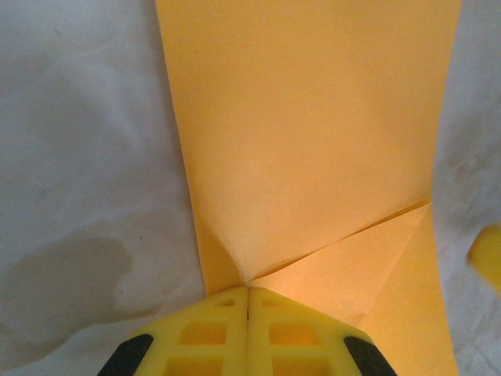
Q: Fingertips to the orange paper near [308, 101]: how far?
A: approx. 6.2 cm
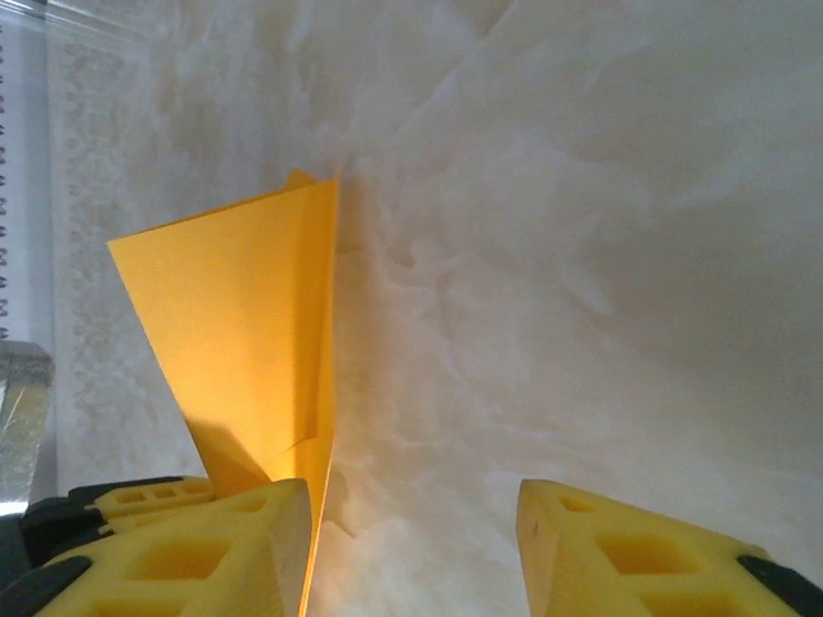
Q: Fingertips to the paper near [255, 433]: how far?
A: approx. 10.1 cm
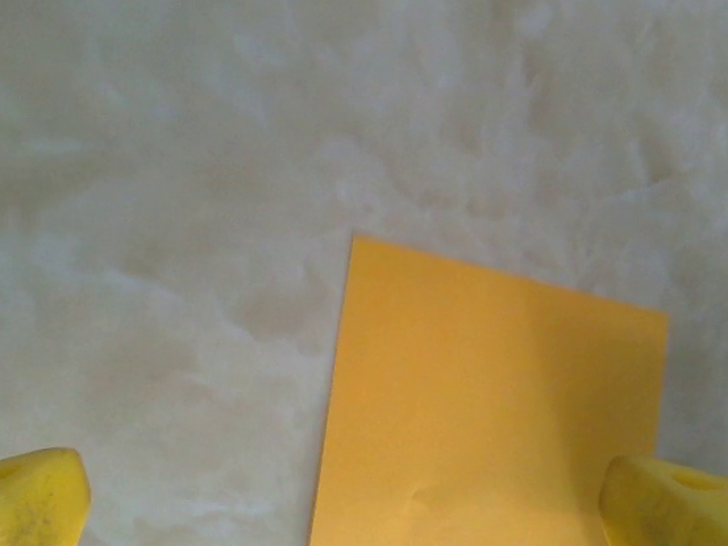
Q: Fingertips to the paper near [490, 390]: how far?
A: approx. 13.2 cm
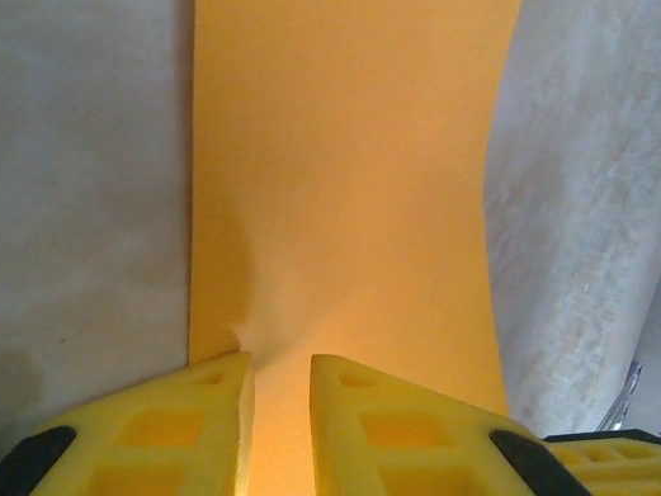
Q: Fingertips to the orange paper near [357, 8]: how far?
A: approx. 6.9 cm
